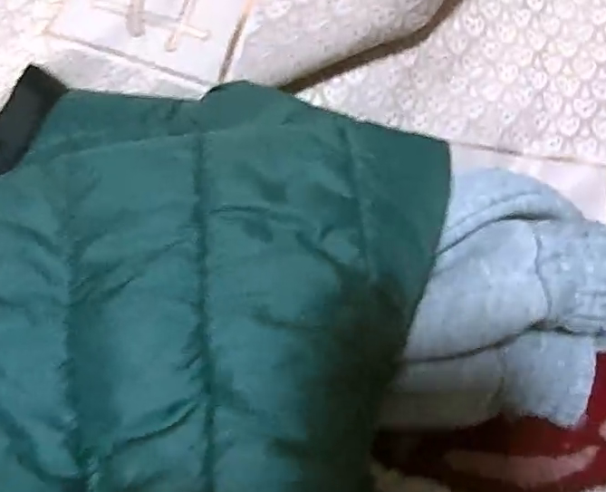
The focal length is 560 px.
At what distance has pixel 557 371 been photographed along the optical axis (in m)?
0.222

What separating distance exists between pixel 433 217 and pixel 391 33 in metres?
0.110

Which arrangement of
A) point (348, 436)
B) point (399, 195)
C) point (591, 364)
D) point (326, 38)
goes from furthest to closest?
point (326, 38) > point (591, 364) > point (399, 195) > point (348, 436)

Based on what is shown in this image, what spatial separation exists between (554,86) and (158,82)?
217mm

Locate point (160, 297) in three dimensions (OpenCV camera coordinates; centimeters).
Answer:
(-4.5, 1.6, 17.1)

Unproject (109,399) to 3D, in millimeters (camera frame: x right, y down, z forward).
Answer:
(-60, 47, 159)

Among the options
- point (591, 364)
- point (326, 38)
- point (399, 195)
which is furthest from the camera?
point (326, 38)

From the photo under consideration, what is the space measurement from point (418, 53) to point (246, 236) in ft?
0.555

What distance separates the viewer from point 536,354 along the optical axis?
22.4cm

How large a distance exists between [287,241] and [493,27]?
19.9 centimetres

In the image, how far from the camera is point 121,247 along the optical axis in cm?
18.1

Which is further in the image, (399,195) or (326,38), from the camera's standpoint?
(326,38)

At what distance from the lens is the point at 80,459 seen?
0.505 feet

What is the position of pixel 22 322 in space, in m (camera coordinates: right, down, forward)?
(-0.096, 0.023, 0.173)

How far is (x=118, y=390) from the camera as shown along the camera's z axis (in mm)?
160

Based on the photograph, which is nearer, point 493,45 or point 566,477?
point 566,477

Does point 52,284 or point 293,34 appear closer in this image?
point 52,284

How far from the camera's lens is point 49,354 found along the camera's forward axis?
16.8 cm

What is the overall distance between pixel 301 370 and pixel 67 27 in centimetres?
24.3

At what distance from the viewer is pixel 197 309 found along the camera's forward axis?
6.60 inches

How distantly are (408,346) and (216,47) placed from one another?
0.175 meters

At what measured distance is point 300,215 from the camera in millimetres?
182

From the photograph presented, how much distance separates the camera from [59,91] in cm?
27.2
